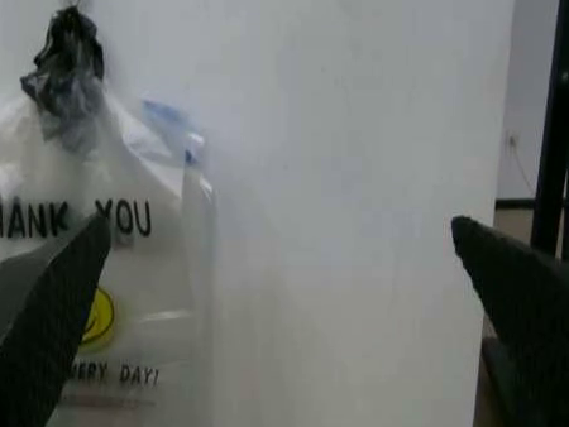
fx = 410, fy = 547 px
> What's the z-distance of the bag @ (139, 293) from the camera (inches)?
18.6 inches
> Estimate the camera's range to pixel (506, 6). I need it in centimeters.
51.6 centimeters
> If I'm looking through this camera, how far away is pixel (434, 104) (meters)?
0.522 meters
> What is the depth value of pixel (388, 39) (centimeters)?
50.4 centimeters
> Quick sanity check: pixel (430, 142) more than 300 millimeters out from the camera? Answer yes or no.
Yes
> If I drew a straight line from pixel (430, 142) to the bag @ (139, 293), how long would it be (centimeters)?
38.0 centimeters
